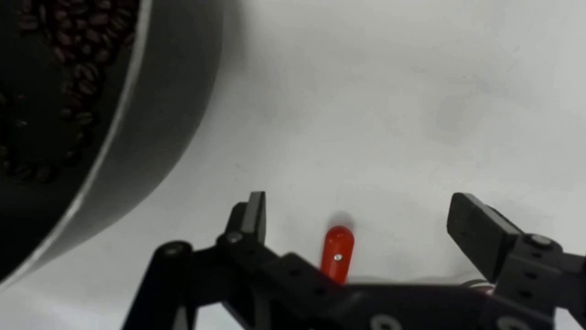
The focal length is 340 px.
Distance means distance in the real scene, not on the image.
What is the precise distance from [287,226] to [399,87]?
0.355 feet

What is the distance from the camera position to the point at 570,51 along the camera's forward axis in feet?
0.598

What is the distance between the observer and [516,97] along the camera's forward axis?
0.618 ft

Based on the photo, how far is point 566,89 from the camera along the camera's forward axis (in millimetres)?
185

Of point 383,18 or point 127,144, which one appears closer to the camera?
point 127,144

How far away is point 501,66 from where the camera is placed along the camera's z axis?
186 mm

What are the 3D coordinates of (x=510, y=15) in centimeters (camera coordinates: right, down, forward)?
(11.8, -8.1, 18.2)

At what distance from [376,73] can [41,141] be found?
0.686ft

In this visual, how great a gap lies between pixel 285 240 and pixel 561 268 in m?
0.141

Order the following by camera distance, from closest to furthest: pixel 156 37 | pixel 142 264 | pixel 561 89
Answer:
pixel 156 37
pixel 561 89
pixel 142 264

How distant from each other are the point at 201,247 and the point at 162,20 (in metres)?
0.158

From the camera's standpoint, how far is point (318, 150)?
0.667 feet

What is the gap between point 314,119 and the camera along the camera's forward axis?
20.0 cm

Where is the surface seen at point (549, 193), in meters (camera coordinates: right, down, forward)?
(0.150, 0.017, 0.196)

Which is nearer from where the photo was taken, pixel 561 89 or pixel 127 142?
pixel 127 142

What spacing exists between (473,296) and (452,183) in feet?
0.392

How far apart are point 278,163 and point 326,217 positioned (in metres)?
0.046

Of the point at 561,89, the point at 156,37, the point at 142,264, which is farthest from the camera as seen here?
the point at 142,264

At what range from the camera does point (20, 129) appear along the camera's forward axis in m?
0.209

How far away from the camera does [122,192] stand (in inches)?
5.08

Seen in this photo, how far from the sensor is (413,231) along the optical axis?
20.7cm

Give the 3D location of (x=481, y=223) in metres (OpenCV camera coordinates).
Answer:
(0.077, 0.024, 0.135)

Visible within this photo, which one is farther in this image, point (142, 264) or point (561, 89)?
point (142, 264)
